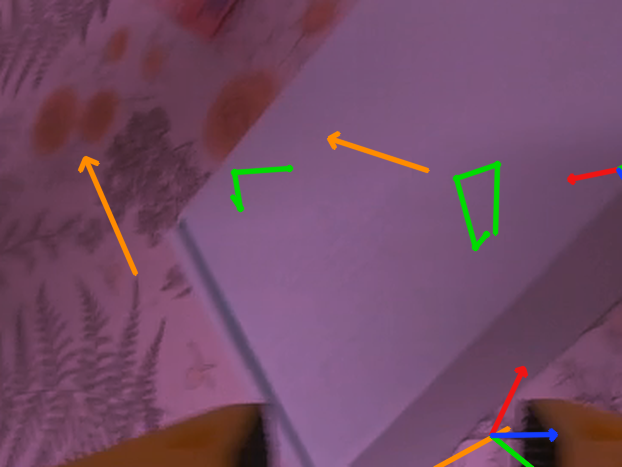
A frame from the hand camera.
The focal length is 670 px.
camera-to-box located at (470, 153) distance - 16 centimeters
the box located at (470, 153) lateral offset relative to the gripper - Right 2 centimeters
